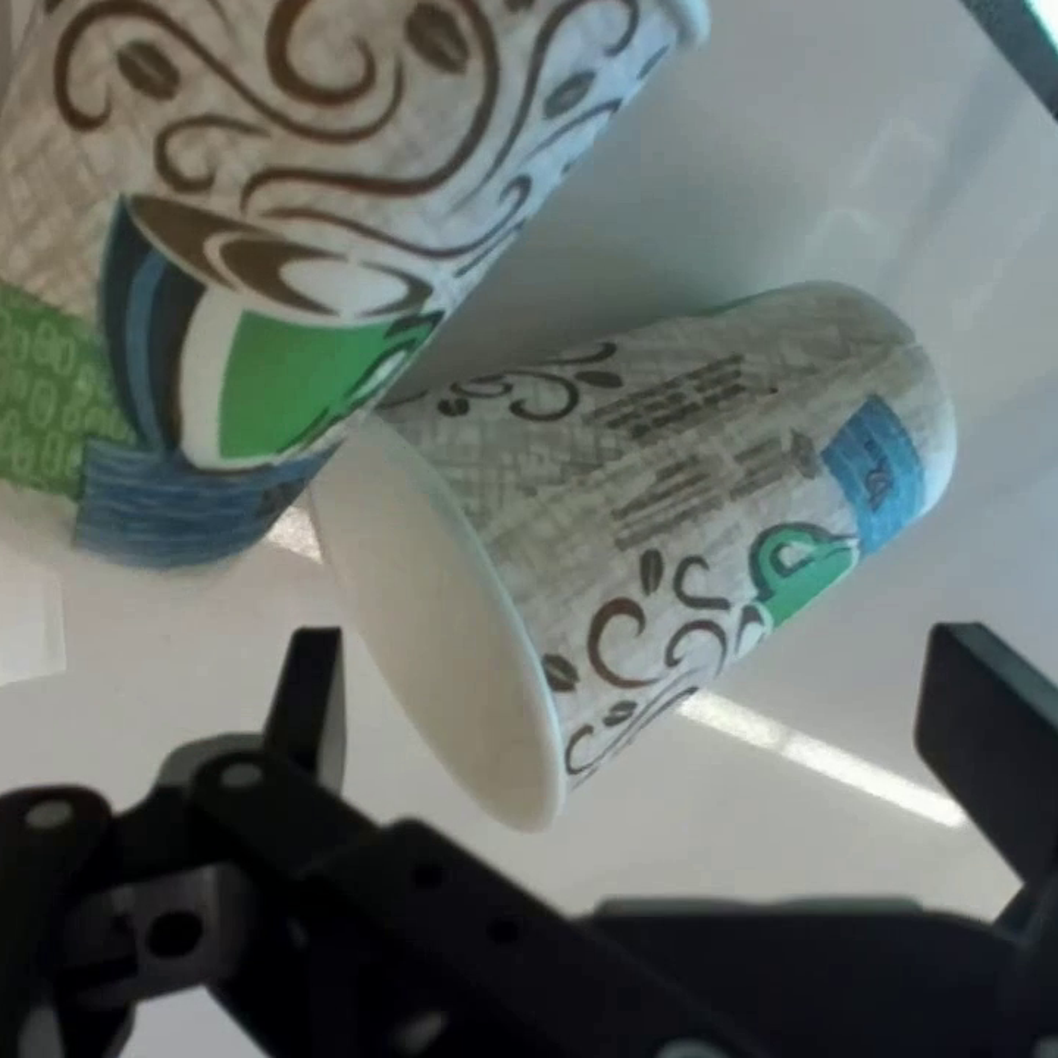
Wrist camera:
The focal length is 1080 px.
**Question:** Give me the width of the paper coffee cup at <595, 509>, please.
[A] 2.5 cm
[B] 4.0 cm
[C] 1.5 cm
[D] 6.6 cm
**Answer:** D

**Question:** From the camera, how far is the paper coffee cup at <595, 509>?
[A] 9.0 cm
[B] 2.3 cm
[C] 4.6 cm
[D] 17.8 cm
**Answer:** D

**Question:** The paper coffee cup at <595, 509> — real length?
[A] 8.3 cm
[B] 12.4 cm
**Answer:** B

